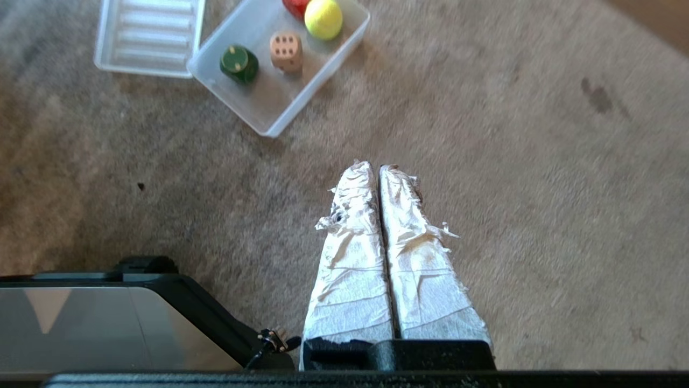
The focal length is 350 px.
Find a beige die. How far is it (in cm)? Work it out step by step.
Pixel: (286, 51)
Edges: (284, 33), (288, 72)
Size in the image = √((288 - 284)² + (72 - 33)²) = 39 px
Physical size ≈ 6.6 cm
Depth = focal length × physical size / size in the image = 350 × 6.6 / 39 = 59.2 cm
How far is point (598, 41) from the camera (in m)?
0.644
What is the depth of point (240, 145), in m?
0.640
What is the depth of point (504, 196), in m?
0.629
